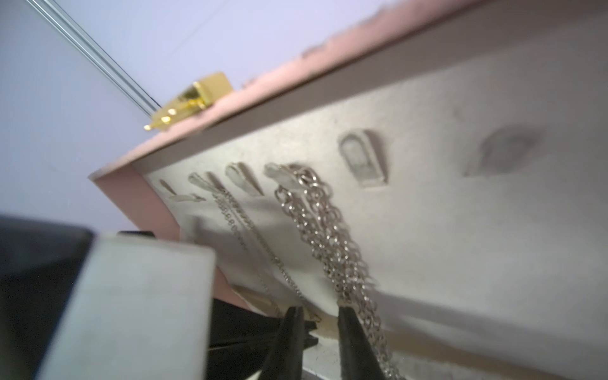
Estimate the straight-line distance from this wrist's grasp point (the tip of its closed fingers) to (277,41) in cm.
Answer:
37.0

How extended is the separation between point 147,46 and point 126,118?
0.599 ft

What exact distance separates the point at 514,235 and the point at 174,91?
631mm

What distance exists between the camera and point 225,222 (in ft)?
0.45

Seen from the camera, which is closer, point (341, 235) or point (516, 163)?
point (516, 163)

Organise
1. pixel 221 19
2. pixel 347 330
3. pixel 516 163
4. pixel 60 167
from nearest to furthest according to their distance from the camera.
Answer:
pixel 516 163
pixel 347 330
pixel 221 19
pixel 60 167

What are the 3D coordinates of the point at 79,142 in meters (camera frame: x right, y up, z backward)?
(-0.493, 0.098, -0.454)

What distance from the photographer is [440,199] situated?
0.234 feet

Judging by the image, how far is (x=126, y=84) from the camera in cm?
51.0

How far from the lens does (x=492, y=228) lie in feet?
0.23

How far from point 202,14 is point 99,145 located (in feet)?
1.22

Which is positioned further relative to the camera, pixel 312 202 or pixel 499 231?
pixel 312 202

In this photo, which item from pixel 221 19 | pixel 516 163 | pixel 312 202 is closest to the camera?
pixel 516 163

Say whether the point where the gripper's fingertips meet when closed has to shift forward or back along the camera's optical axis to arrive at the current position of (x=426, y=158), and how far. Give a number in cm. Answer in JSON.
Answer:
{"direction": "back", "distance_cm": 3.7}

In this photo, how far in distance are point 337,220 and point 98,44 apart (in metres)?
0.68

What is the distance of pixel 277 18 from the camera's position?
314mm

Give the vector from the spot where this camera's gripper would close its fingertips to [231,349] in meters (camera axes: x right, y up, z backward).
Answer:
(-0.041, -0.027, -0.016)

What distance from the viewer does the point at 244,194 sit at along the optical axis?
11.5 centimetres

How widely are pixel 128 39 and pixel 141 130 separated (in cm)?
19.0

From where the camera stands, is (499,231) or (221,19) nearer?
(499,231)

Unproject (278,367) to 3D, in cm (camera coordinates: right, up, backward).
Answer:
(-1.0, -5.5, -7.1)

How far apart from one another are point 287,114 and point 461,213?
6.6 cm

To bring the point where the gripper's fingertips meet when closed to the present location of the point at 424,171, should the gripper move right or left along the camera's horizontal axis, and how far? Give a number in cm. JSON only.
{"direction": "right", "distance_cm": 3.2}

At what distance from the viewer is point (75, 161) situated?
0.45 metres

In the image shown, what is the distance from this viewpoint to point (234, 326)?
0.12 m

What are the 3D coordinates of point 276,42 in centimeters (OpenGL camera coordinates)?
(-5.3, 22.2, -34.2)

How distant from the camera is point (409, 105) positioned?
0.169ft
